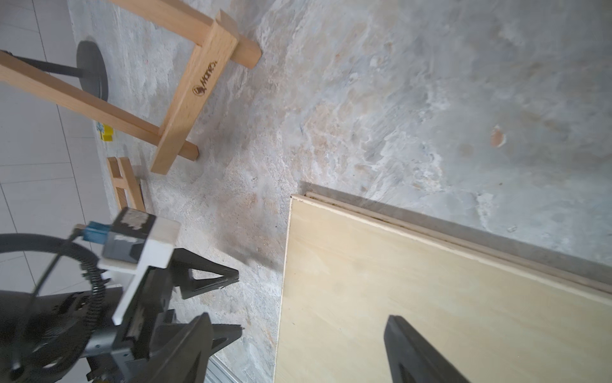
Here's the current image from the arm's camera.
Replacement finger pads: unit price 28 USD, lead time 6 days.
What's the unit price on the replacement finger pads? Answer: The unit price is 28 USD.
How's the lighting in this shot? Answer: It's fairly soft and even, with only mild shadows.
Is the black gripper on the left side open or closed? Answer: It's open, with a gap between its two fingers.
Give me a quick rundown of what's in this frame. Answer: A wrist-camera view of a pale wooden board over a mottled grey surface, with a second robot gripper at the lower left and wooden bars at the upper left.
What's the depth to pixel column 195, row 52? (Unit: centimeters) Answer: 19.6 cm.
